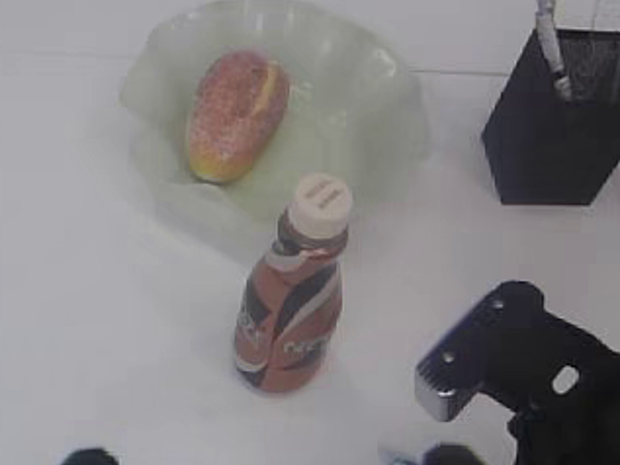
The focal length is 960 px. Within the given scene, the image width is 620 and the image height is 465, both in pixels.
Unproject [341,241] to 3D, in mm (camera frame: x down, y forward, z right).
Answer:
(5, 498, 16)

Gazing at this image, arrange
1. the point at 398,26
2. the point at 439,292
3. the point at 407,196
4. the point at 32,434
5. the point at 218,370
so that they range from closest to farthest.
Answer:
1. the point at 32,434
2. the point at 218,370
3. the point at 439,292
4. the point at 407,196
5. the point at 398,26

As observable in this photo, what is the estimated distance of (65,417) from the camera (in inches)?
22.11

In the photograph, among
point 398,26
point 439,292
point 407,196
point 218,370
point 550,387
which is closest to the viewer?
point 550,387

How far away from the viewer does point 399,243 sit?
27.03 inches

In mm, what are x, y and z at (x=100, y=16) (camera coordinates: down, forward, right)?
(-174, 774, -169)

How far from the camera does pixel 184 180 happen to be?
672 millimetres

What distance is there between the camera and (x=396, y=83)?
72.2 cm

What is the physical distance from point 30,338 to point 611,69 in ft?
1.40

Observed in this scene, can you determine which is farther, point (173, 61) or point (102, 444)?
point (173, 61)

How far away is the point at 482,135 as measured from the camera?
76.2cm

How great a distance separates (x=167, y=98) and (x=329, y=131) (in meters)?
0.13

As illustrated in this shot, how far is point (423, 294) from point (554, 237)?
0.12 metres

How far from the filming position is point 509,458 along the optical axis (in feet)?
1.96

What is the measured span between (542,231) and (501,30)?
0.712 ft

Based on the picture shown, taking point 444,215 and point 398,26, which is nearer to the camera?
point 444,215

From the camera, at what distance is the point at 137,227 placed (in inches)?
25.78

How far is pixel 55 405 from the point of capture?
0.56 meters

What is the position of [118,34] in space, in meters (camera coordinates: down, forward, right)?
(-0.158, 0.765, -0.153)

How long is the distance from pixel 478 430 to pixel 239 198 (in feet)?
0.75

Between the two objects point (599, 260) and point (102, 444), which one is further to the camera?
point (599, 260)

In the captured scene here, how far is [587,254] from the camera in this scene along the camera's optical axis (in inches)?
27.91

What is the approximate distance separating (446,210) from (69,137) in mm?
280
